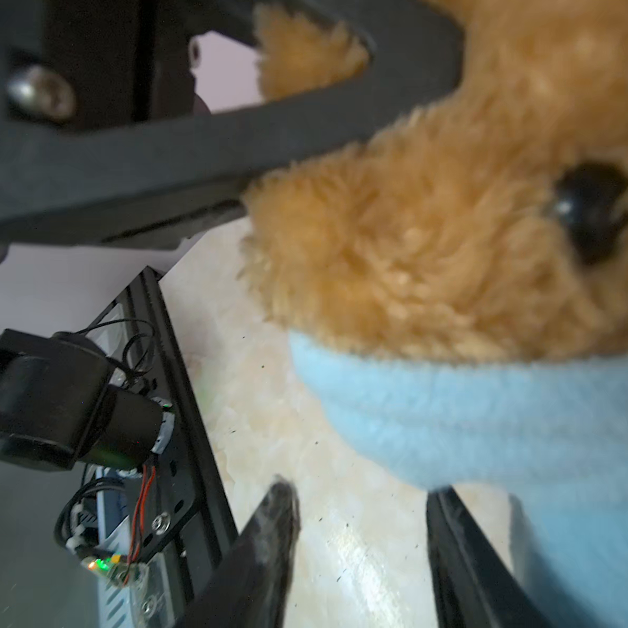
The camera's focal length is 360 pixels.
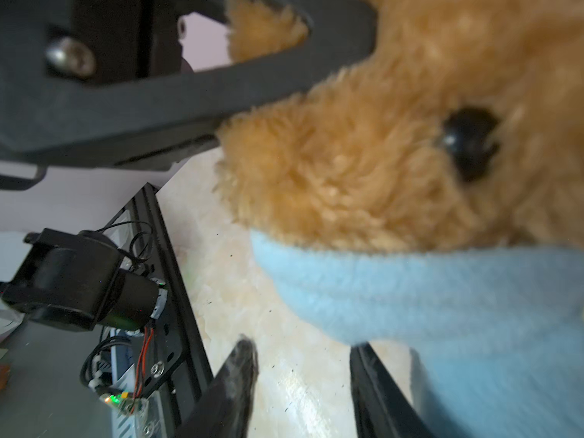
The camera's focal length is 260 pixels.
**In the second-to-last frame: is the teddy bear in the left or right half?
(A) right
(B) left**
A

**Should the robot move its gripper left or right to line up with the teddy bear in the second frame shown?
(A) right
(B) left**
A

